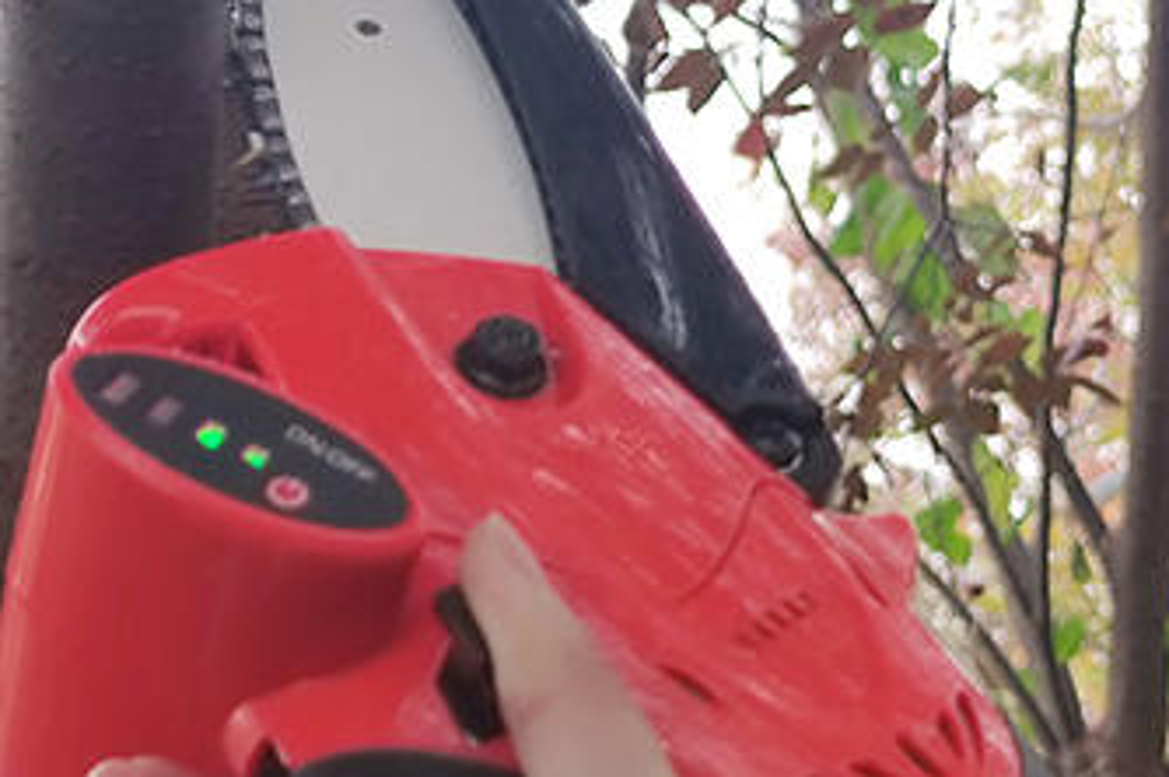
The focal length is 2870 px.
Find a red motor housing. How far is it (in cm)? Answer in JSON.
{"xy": [351, 617], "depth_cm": 41.4}
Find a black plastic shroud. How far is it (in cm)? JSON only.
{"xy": [624, 166], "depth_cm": 49.5}
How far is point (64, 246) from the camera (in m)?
0.471
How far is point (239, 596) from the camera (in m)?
0.411
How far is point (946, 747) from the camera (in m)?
0.428
